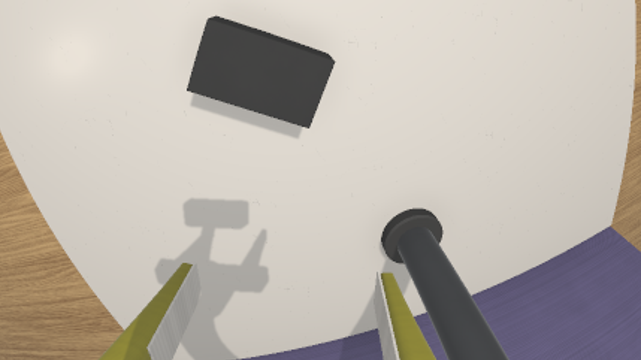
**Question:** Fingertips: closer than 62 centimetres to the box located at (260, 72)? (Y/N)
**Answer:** Y

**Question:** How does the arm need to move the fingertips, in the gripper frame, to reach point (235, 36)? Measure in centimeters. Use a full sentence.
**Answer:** The TCP reaches point (235, 36) after a tool-frame translation of 7.1 centimetres to the left, 8.7 centimetres up and 24.0 centimetres forward.

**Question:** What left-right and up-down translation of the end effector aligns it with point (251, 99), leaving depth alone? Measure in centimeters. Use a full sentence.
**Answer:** Before approaching point (251, 99), the arm must first move 5.9 centimetres to the left and 2.6 centimetres up.

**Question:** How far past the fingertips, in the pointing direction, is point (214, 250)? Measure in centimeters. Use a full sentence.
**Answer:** The gripper's remaining advance to be level with point (214, 250) is 32.5 centimetres.

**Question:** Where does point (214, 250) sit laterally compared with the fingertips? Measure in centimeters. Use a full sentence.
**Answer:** The side offset from the fingertips to point (214, 250) works out to 14.2 centimetres to the left.

